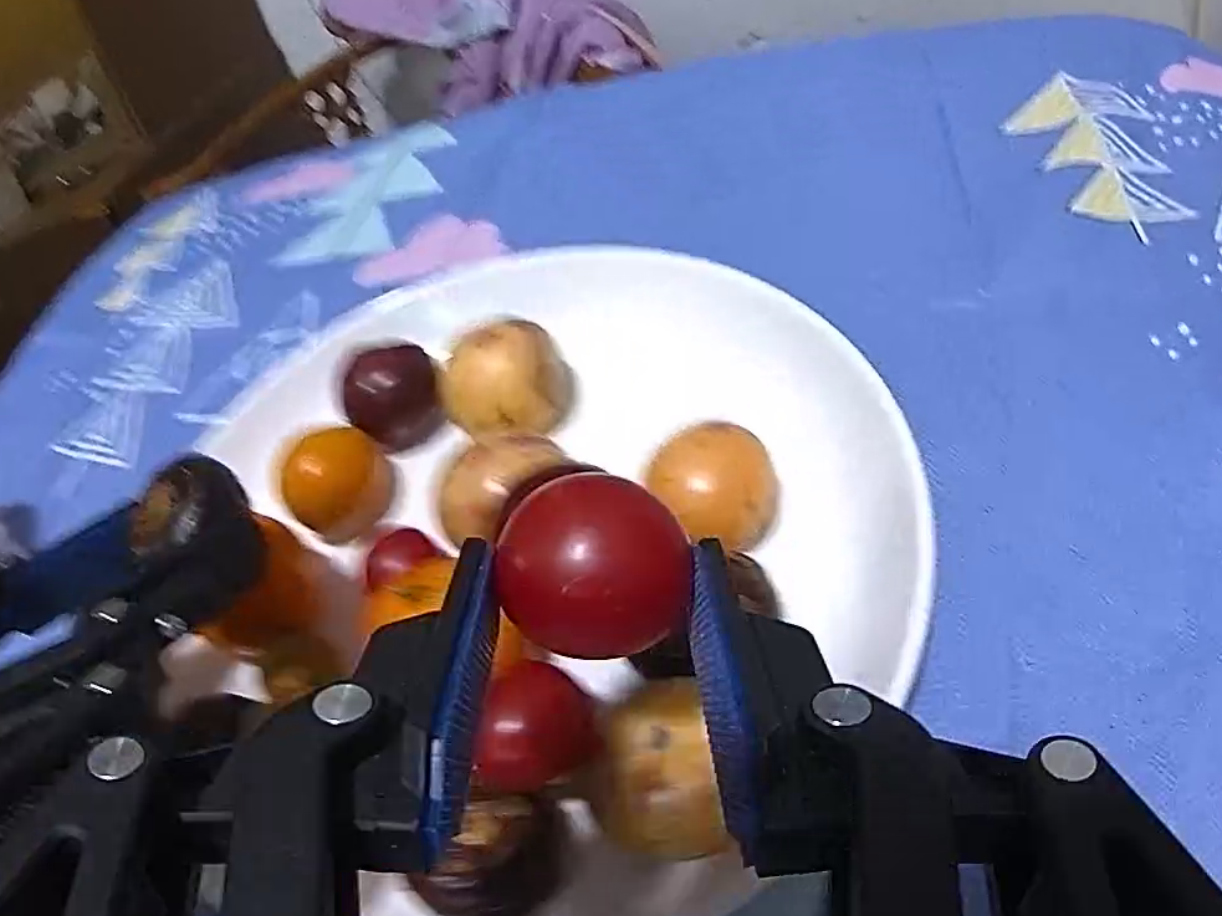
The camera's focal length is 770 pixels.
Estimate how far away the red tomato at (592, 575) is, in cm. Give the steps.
Actual span ≈ 3.0 cm
Endpoints: (592, 474), (592, 658)
Span in pixels = 658 - 474 = 184 px
Distance from the camera = focal length · actual span / span in pixels = 770 · 3.0 / 184 = 12.6 cm
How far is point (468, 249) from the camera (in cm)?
38.3
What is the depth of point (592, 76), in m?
0.755
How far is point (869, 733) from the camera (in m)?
0.072
